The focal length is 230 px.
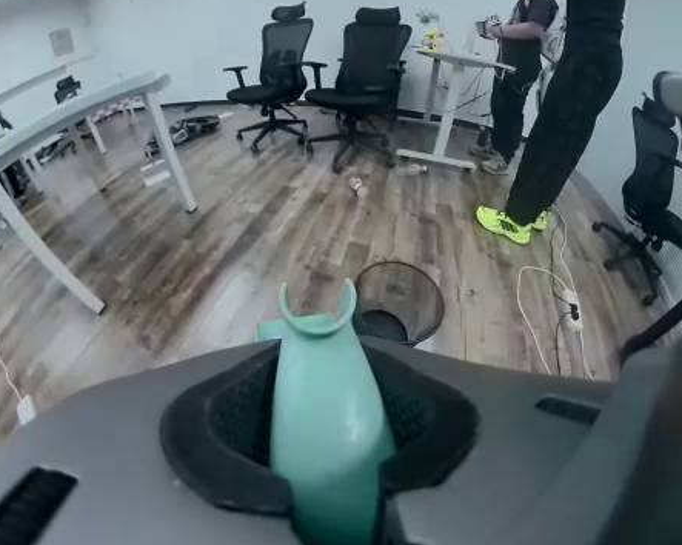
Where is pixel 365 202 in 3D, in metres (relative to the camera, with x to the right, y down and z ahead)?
(0.138, -0.374, 1.215)

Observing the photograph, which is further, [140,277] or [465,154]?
[465,154]

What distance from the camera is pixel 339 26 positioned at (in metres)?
1.59

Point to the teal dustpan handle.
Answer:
(327, 424)

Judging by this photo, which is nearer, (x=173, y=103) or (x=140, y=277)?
(x=140, y=277)

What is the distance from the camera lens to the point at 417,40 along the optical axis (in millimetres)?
1568

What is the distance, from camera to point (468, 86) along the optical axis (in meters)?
1.79

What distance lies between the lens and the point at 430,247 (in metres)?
1.04

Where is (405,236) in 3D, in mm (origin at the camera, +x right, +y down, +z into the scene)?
(306, -164, 1077)

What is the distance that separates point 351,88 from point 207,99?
261.8 centimetres

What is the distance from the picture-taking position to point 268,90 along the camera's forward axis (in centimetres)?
132.6

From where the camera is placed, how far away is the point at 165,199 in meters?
1.17

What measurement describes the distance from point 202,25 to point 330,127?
2.39m

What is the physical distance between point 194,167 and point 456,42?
105.91 inches

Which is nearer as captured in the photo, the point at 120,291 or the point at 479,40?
the point at 120,291

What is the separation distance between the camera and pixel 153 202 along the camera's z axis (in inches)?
45.17

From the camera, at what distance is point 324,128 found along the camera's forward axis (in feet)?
6.19

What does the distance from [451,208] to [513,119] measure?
0.99 metres
